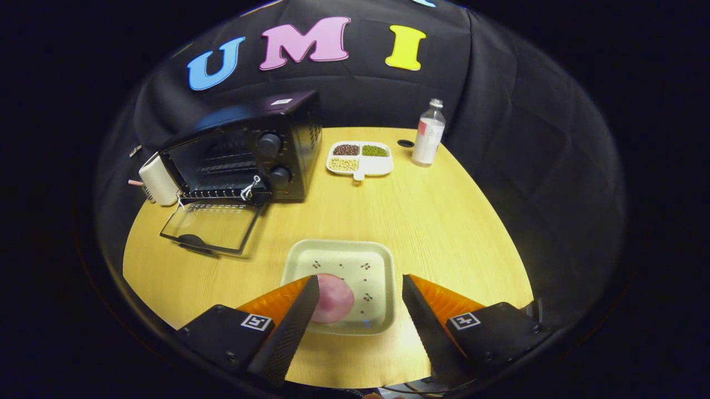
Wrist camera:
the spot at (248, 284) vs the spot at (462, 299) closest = The spot at (462, 299)
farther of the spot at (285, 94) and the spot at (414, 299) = The spot at (285, 94)
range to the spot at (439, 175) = 40.9 centimetres
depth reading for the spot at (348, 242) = 25.9 centimetres
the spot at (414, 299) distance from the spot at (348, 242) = 16.4 centimetres
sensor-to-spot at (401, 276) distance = 24.0 centimetres
